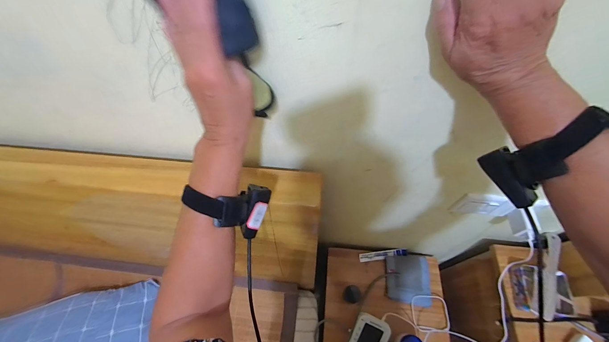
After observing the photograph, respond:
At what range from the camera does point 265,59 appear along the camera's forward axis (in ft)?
1.075

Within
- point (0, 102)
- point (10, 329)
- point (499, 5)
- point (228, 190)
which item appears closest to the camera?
point (499, 5)

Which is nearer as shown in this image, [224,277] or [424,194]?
[224,277]

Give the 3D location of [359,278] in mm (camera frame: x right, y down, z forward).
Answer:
(194, 383, 920)

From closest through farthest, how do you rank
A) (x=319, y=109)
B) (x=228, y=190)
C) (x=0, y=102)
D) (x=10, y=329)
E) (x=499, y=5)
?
(x=499, y=5)
(x=228, y=190)
(x=319, y=109)
(x=0, y=102)
(x=10, y=329)

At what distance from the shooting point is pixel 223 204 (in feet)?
0.990

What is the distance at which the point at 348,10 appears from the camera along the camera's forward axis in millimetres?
267

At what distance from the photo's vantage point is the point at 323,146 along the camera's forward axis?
471mm

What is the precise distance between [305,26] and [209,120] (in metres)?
0.149

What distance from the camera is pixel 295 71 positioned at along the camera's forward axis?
1.108 ft

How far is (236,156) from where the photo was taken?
306 mm

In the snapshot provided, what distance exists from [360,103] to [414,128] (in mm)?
106

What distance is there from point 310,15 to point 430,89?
0.181m

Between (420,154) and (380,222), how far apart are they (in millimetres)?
332

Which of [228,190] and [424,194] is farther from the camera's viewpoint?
[424,194]

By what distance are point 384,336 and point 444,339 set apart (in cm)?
21.1

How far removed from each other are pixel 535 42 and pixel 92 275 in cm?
139.0

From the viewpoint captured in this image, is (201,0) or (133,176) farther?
(133,176)

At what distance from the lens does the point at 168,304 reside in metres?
0.278

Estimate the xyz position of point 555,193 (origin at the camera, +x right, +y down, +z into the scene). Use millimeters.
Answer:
(235, 21, 242)

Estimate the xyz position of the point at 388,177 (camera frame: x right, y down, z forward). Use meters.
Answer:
(0.177, 0.015, 0.547)

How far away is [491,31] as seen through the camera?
0.227 meters

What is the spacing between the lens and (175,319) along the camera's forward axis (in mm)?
271
